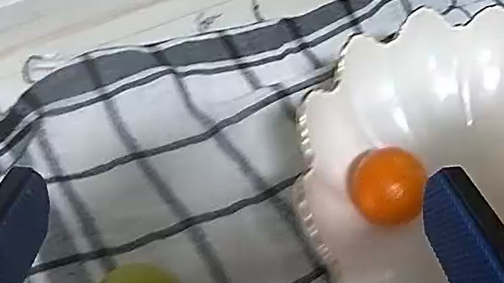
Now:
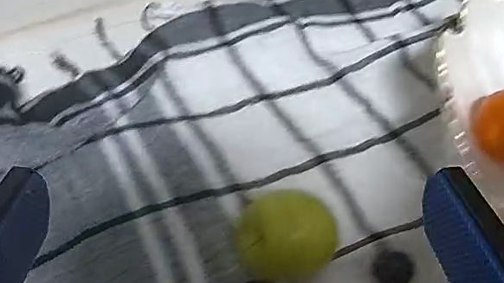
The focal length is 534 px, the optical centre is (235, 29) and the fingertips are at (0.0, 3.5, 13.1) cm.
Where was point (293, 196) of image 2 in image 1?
[144, 270]
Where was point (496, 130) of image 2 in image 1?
[374, 193]
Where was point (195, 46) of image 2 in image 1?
[72, 101]
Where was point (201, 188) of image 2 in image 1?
[69, 252]
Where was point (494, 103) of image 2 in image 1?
[373, 163]
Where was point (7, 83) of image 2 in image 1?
out of view
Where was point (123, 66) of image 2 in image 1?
[1, 125]
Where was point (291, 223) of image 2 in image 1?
out of view
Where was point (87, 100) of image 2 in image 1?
out of view
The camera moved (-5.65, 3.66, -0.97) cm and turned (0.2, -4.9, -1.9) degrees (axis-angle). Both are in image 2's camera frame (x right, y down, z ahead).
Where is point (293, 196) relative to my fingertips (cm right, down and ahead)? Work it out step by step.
Same point in image 1: (144, 270)
Lens distortion: too large to triangulate
Depth by eye ≈ 24.1 cm
Right of the camera ≈ 2.7 cm
Down from the camera ≈ 7.8 cm
Offset = (right, down, depth) - fingertips = (2.7, 7.8, 24.1) - (0.0, 3.5, 13.1) = (2.7, 4.3, 11.0) cm
Between the fingers? no
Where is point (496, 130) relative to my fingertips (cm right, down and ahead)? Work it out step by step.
Same point in image 1: (374, 193)
Lens distortion: too large to triangulate
Depth by eye ≈ 27.9 cm
Right of the camera ≈ 15.1 cm
Down from the camera ≈ 5.8 cm
Offset = (right, down, depth) - fingertips = (15.1, 5.8, 27.9) - (0.0, 3.5, 13.1) = (15.1, 2.3, 14.8) cm
Between the fingers? no
